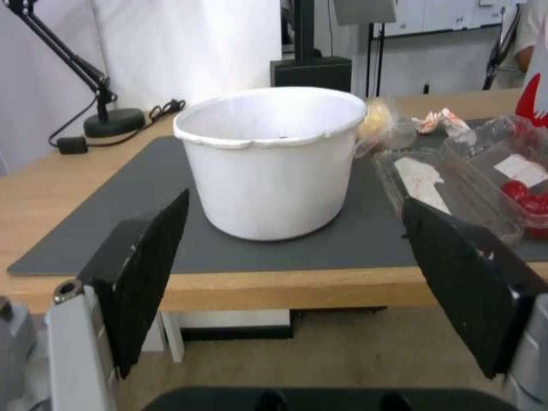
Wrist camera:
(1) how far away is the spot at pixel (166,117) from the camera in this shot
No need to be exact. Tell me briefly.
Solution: Around 0.78 m.
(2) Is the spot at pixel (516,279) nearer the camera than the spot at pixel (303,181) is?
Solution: yes
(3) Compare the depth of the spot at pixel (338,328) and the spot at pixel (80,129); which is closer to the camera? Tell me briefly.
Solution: The spot at pixel (80,129) sits closer.
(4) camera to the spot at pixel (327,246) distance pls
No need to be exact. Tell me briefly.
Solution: Its depth is about 0.29 m.
